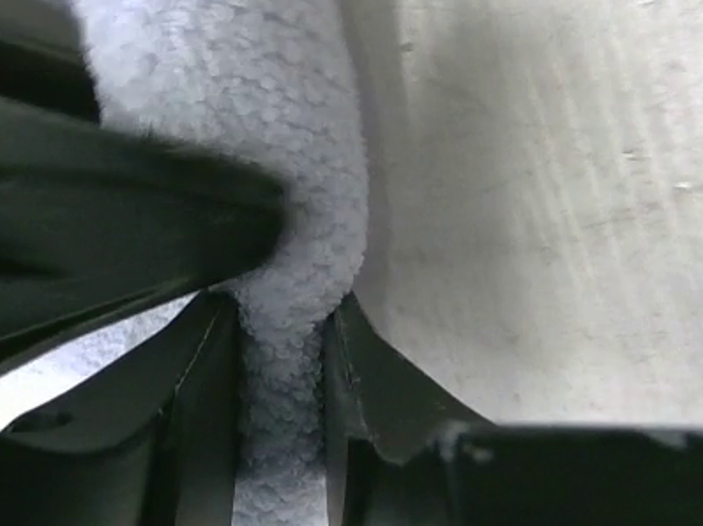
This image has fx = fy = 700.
Input: am I lined up on the light blue towel @ (221, 29) to within 40mm
(yes/no)
Output: No.
Input: Please estimate how far the light blue towel @ (221, 29) lies ahead of the gripper tips along its pointing axis. I need it in mm. Digits only.
Output: 16
